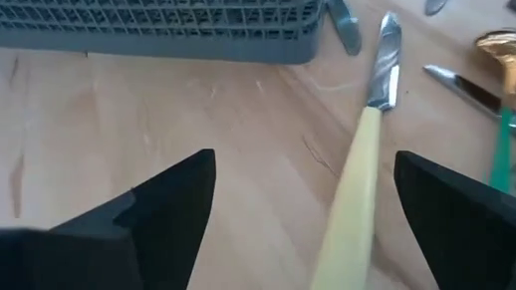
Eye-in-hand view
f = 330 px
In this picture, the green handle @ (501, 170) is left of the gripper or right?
right
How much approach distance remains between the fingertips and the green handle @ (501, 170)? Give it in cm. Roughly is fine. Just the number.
3
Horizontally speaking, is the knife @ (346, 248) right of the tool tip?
yes
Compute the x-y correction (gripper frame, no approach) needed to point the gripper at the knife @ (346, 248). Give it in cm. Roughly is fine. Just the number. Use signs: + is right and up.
(2, -4)
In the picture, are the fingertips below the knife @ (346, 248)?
no
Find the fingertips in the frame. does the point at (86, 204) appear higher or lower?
lower
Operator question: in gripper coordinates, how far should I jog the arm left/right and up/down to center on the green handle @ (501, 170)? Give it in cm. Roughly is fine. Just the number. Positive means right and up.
(9, -2)
